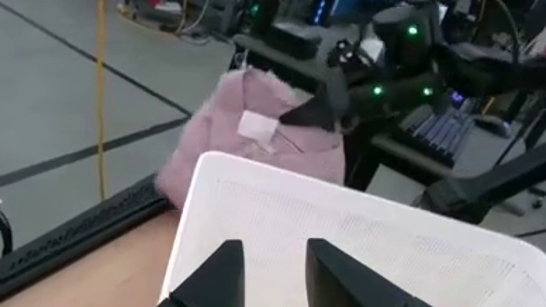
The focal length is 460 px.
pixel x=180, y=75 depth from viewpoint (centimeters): 379
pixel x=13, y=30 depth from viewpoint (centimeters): 348
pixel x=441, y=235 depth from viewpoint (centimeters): 48
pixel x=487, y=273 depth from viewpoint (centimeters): 50
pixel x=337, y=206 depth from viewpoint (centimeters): 46
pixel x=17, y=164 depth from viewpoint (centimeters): 206
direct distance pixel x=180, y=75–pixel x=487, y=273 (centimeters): 353
